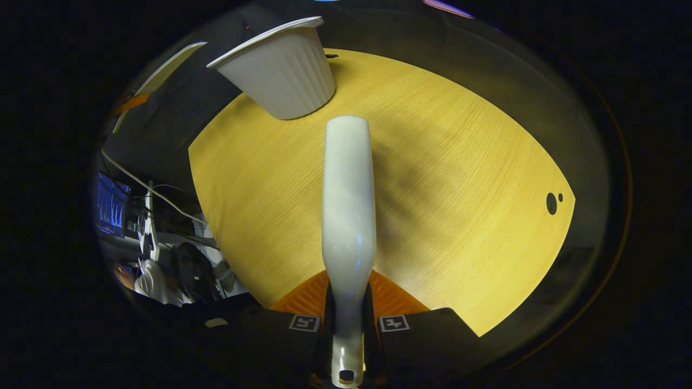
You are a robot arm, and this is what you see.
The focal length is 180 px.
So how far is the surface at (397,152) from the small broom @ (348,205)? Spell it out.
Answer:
Twenty centimetres
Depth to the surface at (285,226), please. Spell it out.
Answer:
Twenty-nine centimetres
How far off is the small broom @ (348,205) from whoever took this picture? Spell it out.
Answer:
Eleven centimetres
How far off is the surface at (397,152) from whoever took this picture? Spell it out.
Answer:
Twenty-seven centimetres
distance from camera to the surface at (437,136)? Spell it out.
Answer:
Twenty-six centimetres
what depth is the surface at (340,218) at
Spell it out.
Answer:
Eleven centimetres
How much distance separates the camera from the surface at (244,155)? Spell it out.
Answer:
Thirty-four centimetres
